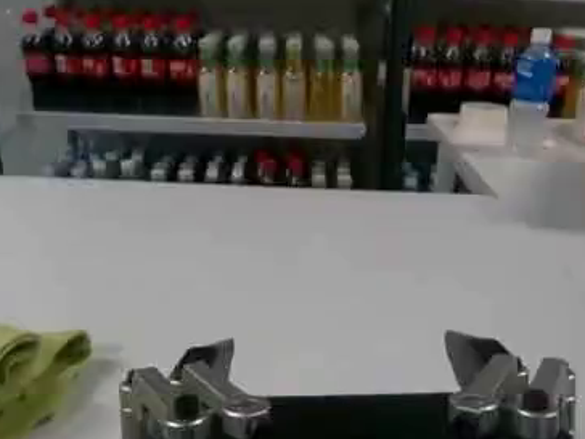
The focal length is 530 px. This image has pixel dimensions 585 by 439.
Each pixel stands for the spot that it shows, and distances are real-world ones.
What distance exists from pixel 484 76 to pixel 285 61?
0.510 meters

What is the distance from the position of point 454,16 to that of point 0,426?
1507mm

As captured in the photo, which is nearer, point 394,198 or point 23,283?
point 23,283

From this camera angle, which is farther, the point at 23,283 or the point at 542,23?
the point at 542,23

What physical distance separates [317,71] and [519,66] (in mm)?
597

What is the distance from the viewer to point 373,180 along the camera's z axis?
1.344 metres

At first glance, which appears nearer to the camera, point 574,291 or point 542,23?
point 574,291

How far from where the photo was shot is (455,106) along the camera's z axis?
4.515 feet

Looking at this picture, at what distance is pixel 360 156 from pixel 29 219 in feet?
3.305

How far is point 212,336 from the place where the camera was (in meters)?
0.389

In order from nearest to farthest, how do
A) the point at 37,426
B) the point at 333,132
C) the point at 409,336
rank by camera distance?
the point at 37,426 → the point at 409,336 → the point at 333,132

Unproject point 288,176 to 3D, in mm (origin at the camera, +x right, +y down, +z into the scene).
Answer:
(-7, -115, 1433)

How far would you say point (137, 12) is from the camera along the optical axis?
160.3 centimetres

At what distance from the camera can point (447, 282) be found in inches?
18.48

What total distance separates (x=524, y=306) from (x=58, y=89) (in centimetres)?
132.0

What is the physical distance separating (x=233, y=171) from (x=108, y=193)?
2.630ft

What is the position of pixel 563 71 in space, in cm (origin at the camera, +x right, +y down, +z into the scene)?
(71.0, -38.7, 135.1)

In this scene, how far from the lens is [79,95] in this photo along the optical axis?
1418 mm

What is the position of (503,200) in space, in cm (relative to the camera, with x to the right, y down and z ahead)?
(27.8, -2.5, 68.2)

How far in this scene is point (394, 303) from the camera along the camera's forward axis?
1.427ft

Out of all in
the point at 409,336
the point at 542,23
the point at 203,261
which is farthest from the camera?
the point at 542,23

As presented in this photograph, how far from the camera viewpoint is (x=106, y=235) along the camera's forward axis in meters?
0.554

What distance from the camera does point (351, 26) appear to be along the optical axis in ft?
5.297
